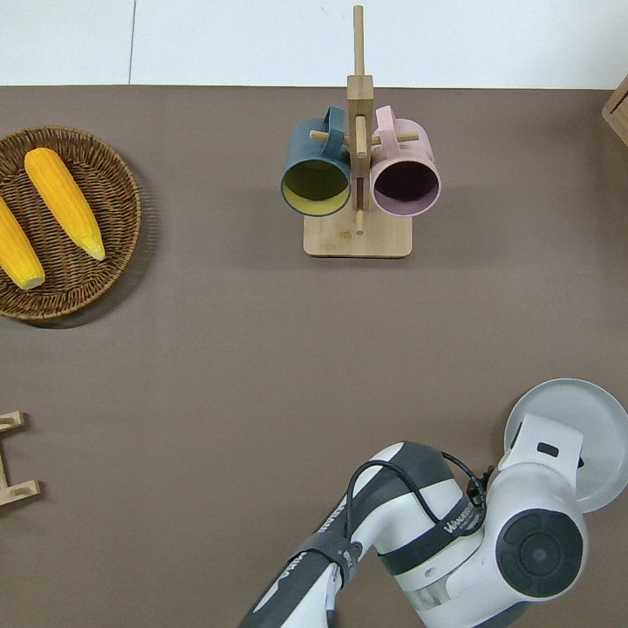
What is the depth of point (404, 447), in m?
0.561
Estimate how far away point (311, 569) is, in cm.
45.5
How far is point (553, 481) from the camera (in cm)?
53.9
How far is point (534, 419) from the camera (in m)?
0.628
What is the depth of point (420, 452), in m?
0.555
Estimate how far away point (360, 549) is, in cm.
48.7
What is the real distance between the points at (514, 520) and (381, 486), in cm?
11.4
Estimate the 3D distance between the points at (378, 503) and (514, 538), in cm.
11.5
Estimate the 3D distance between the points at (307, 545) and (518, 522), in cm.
17.5
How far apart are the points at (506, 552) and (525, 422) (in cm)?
17.8
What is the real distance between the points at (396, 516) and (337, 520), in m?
0.054
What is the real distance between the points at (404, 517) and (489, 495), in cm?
11.7
